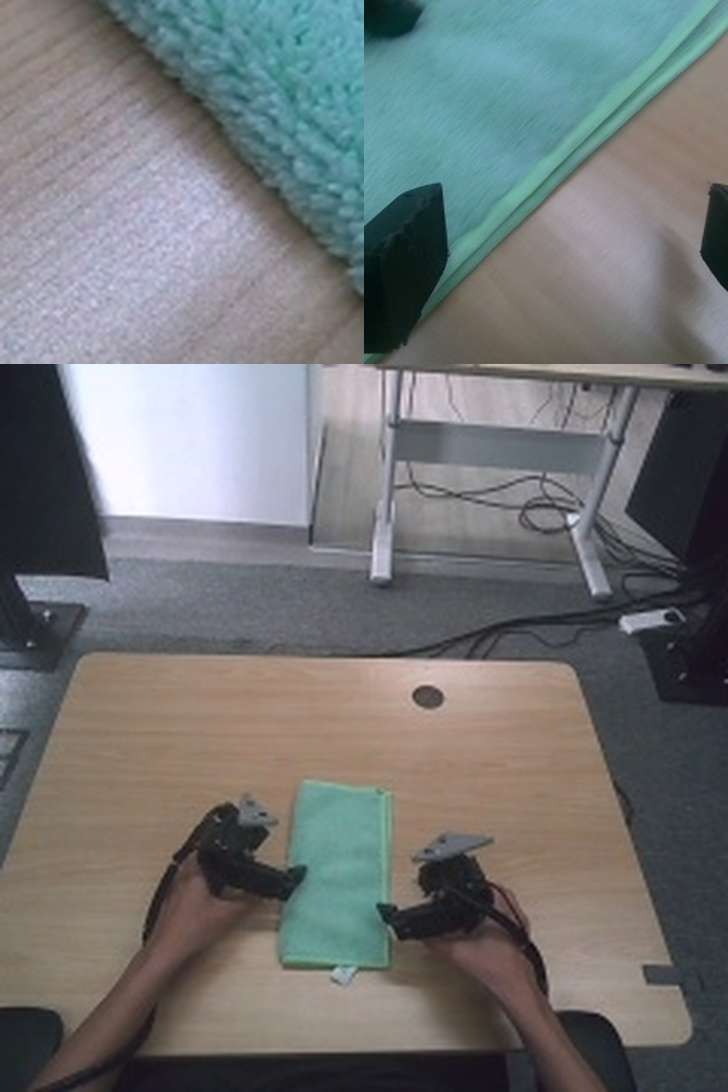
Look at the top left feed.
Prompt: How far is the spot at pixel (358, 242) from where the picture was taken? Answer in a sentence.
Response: Seen from the camera, the spot at pixel (358, 242) lies at a depth of 92 mm.

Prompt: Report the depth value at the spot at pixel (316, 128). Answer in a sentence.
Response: The camera is separated from the spot at pixel (316, 128) by 94 mm.

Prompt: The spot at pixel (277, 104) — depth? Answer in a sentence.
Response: Seen from the camera, the spot at pixel (277, 104) lies at a depth of 95 mm.

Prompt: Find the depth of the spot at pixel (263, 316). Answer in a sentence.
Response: The distance between the lens and the spot at pixel (263, 316) is 98 mm.

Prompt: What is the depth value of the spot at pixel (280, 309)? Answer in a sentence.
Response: The distance from the camera to the spot at pixel (280, 309) is 99 mm.

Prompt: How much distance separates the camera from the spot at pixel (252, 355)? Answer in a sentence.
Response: Along the camera's viewing axis, the spot at pixel (252, 355) is 96 mm out.

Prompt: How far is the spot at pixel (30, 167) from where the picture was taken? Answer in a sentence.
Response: The depth of the spot at pixel (30, 167) is 105 mm.

